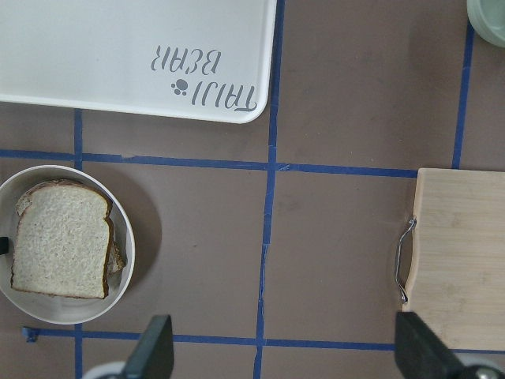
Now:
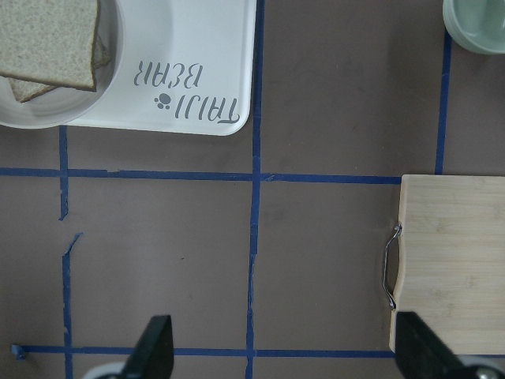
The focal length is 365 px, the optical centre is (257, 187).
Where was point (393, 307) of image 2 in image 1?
[404, 301]
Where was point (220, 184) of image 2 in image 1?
[235, 172]
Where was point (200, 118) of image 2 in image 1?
[216, 106]
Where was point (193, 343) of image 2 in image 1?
[203, 331]
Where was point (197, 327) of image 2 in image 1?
[208, 315]
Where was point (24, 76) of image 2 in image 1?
moved
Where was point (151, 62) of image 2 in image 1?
[168, 47]
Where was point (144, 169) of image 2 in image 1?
[159, 155]
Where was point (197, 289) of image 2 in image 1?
[209, 277]
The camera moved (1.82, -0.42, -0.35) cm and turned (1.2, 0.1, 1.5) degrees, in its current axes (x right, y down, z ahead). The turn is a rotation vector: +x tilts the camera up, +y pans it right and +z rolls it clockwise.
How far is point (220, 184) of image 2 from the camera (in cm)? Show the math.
Match in image 1: (235, 172)
Lens distortion: small
Corrected for the turn = (235, 172) rotated by (-1.2, -0.1, -1.5) degrees = (234, 180)
Parallax in x = 234 - 220 = 14 px
Pixels from centre = 234 - 257 = -23 px
Depth = (focal length * move right - pixels from centre * move ahead) / parallax = (365 * 1.82 - (-23) * (-0.35)) / 14 = (664.3 - 8.05) / 14 = 656.25 / 14 = 46.9 cm
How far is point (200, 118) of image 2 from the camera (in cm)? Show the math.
Match in image 1: (216, 106)
Lens distortion: small
Corrected for the turn = (216, 106) rotated by (-1.2, -0.1, -1.5) degrees = (214, 115)
Parallax in x = 214 - 200 = 14 px
Pixels from centre = 214 - 257 = -43 px
Depth = (focal length * move right - pixels from centre * move ahead) / parallax = (365 * 1.82 - (-43) * (-0.35)) / 14 = (664.3 - 15.05) / 14 = 649.25 / 14 = 46.4 cm
